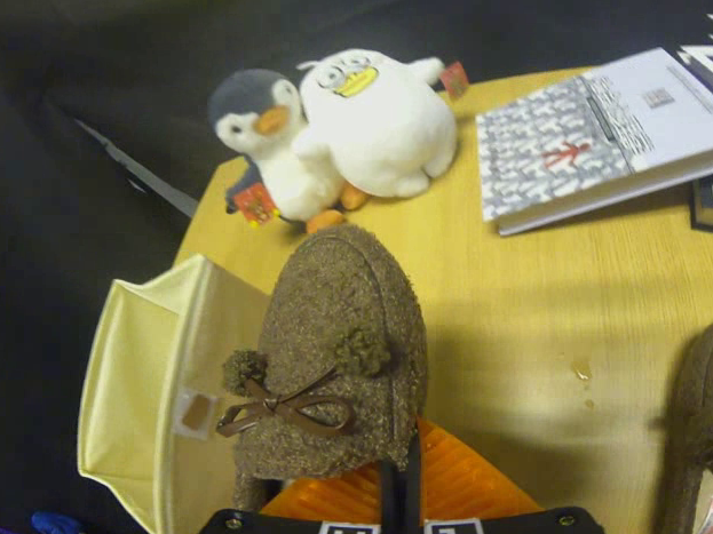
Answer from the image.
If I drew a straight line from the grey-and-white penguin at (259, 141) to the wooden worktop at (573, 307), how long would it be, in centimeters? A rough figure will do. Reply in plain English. approx 35 centimeters
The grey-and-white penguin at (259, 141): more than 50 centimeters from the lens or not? Nope.
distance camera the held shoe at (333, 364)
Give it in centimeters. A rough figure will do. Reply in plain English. It's about 12 centimeters away.
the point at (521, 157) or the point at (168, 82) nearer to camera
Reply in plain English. The point at (521, 157) is closer.
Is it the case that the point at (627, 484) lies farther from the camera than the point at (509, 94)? Nope.
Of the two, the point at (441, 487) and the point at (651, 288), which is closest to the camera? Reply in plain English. Going with the point at (441, 487).
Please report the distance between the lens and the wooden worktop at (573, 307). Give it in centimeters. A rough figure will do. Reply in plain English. It's about 27 centimeters away.
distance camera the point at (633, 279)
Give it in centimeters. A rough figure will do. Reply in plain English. It's 25 centimeters away.
